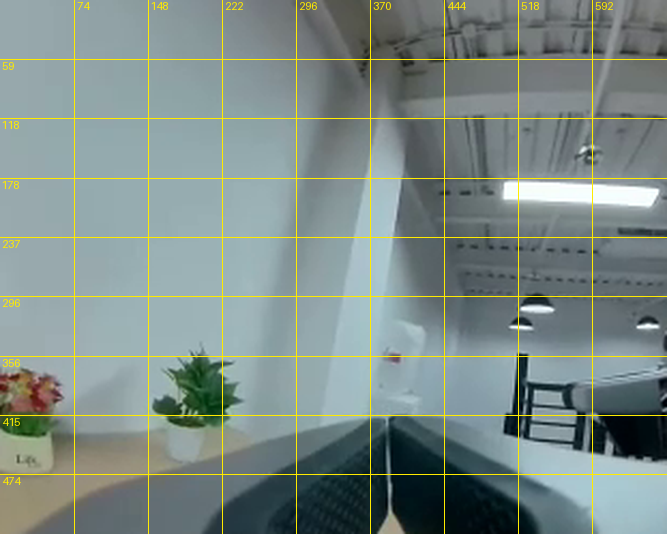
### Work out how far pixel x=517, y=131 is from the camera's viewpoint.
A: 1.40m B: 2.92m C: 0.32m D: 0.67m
B

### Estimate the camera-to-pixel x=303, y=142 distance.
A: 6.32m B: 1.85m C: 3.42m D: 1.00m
B

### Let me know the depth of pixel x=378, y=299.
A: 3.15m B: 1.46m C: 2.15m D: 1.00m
C

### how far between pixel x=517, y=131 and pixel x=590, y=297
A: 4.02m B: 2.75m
A

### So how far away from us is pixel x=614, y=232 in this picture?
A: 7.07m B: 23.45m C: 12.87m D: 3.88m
D

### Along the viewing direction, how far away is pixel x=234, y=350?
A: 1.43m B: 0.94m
A

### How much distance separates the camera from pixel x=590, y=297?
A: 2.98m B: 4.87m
B

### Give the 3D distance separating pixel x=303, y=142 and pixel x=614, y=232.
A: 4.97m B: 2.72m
A

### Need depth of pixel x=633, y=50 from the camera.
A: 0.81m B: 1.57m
B

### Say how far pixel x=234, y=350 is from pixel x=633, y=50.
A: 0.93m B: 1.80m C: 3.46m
C

